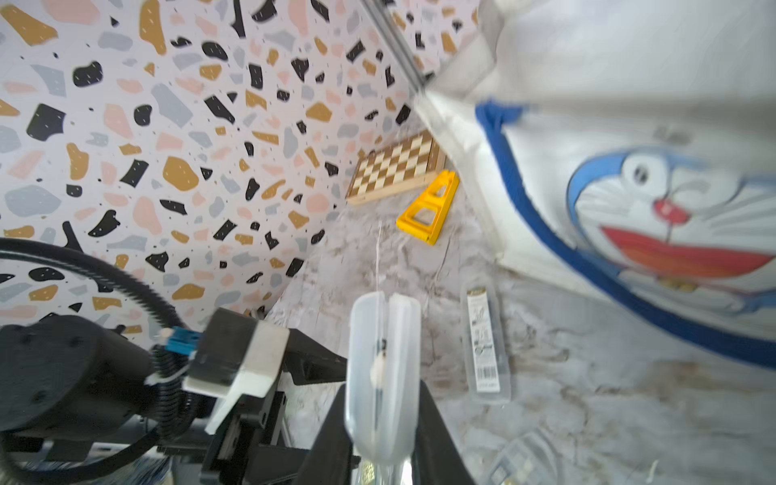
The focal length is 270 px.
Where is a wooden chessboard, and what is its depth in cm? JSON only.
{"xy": [405, 165], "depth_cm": 55.0}
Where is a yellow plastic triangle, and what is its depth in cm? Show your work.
Pixel: (429, 201)
Opposite edges: (414, 235), (448, 170)
Apparent span = sqrt((448 - 414)^2 + (235 - 170)^2) = 73 px
Real span ≈ 12.7 cm
Depth = focal length * real span / apparent span = 270 * 12.7 / 73 = 47.0 cm
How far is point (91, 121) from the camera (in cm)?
47.4
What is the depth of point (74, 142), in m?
0.471
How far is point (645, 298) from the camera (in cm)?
20.7
